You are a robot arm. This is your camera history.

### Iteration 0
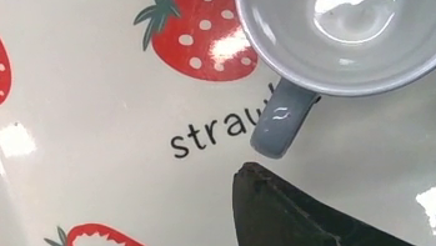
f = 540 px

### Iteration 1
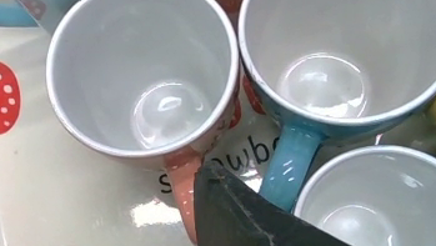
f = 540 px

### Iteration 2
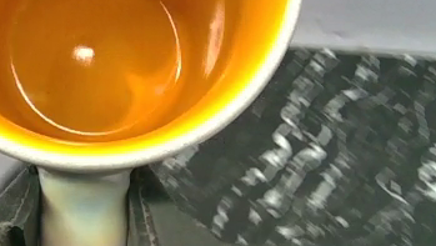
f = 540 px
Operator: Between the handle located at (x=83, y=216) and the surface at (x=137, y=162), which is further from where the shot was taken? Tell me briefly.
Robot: That's the handle located at (x=83, y=216).
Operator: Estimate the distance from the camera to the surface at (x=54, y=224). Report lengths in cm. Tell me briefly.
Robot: Roughly 11.9 cm.
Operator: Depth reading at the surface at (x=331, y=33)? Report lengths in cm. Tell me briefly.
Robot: The surface at (x=331, y=33) sits about 79.1 cm away.
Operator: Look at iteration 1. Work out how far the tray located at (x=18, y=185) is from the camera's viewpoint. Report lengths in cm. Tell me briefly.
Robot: Around 31.8 cm.
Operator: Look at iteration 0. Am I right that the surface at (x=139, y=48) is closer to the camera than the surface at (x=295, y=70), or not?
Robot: nope
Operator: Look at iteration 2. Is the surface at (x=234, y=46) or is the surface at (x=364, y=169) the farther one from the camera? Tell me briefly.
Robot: The surface at (x=364, y=169) is farther.
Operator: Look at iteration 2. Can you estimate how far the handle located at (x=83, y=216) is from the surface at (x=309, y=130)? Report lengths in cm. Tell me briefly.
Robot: ~57.8 cm
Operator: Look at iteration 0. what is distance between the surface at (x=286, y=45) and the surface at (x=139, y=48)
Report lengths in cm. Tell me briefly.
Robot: Around 10.3 cm.
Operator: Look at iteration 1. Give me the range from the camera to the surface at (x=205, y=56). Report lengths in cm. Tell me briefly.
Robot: I'd say 27.5 cm.
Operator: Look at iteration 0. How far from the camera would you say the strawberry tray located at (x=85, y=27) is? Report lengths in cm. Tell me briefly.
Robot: Estimated at 28.1 cm.
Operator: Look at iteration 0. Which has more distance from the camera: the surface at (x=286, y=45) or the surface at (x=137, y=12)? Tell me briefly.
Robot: The surface at (x=137, y=12), I'd say.
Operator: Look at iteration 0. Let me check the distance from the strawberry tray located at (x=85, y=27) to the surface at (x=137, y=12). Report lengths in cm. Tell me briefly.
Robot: ~3.1 cm
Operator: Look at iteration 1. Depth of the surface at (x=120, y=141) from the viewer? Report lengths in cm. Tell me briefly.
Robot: The camera is 28.9 cm from the surface at (x=120, y=141).
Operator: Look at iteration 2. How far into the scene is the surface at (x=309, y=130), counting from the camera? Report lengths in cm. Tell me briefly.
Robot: 68.1 cm or so.
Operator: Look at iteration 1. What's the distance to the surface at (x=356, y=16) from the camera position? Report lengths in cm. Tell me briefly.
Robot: Roughly 26.7 cm from the viewpoint.
